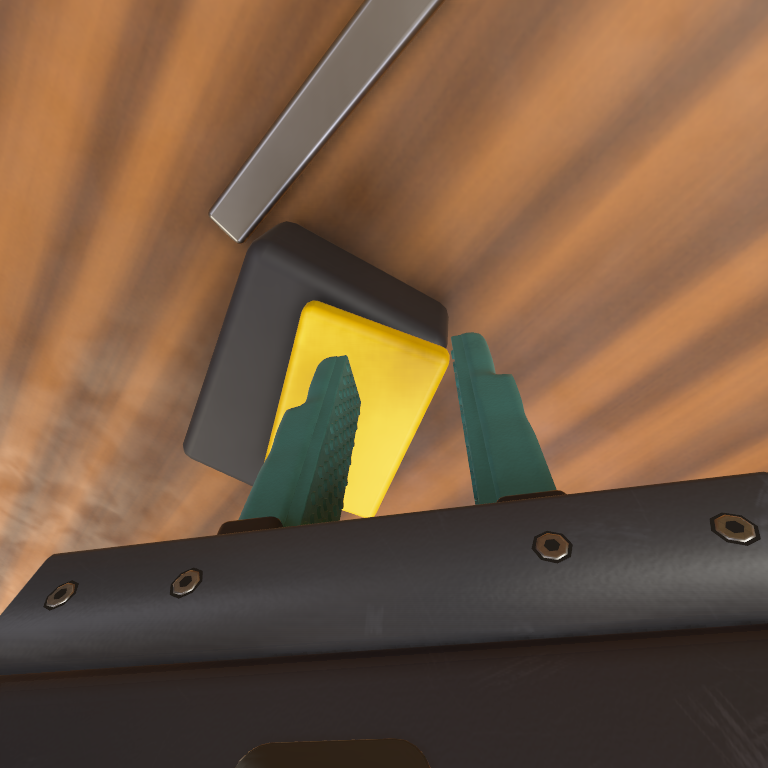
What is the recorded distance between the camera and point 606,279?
0.201 metres

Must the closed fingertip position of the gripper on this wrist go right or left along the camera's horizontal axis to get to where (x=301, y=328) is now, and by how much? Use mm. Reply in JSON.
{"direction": "left", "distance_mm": 38}

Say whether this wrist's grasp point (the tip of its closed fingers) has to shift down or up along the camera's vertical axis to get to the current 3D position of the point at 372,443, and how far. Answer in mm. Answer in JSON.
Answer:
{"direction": "down", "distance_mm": 30}

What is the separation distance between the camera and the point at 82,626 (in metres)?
0.062

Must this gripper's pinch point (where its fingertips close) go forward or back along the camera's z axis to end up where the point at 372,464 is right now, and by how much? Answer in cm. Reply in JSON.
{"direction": "forward", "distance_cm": 4.9}

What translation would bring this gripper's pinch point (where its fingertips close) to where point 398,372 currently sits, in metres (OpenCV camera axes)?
(-0.001, 0.000, 0.022)

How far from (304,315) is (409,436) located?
0.220 ft

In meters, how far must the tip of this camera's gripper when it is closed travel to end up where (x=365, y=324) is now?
0.029

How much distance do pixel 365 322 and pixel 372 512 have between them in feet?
0.323

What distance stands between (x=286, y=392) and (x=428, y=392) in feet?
0.194

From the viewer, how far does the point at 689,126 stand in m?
0.168

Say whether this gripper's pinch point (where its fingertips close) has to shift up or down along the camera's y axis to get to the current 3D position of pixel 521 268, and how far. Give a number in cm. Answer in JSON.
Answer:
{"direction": "up", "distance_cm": 4.8}

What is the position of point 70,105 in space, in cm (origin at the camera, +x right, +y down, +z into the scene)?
(-13.5, -12.0, 19.3)

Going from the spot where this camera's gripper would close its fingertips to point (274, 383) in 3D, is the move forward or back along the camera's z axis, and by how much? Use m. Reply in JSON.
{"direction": "forward", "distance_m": 0.048}

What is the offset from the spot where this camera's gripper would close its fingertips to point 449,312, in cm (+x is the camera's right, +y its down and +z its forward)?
(2.5, -3.0, 6.7)

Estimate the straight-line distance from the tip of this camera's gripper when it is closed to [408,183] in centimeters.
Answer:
9.0

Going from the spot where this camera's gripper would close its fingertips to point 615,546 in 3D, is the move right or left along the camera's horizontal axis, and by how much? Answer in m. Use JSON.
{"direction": "right", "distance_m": 0.021}

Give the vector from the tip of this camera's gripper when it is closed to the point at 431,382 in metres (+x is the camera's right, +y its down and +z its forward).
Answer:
(0.012, 0.004, 0.023)

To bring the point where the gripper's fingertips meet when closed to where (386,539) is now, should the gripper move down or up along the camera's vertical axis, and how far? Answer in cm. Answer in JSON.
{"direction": "down", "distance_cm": 2.6}

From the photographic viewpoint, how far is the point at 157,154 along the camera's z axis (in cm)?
19.9
